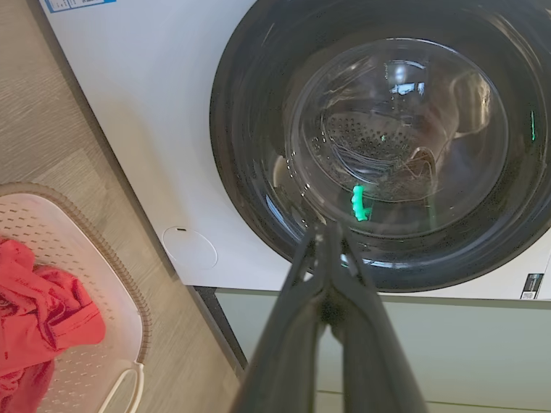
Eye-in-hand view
Operator: Estimate the camera's range to the laundry basket @ (114,286). Roughly is fine. Say it as you would aloud.
Robot: Five hundred twenty-one millimetres.
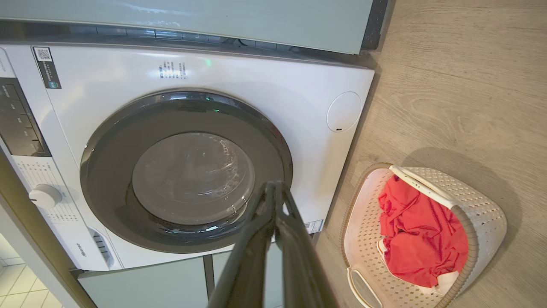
Operator: Estimate the camera's range to the laundry basket @ (478,214). Roughly is fine. Say it as you would aloud.
Robot: Two hundred eighty-two millimetres.
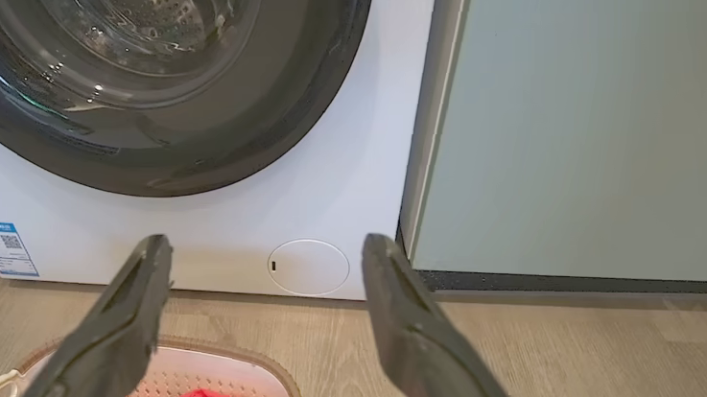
Operator: Estimate the camera's range to the basket @ (224,368). Roughly is fine. Say it as you would aloud.
Robot: Four hundred eighty millimetres.
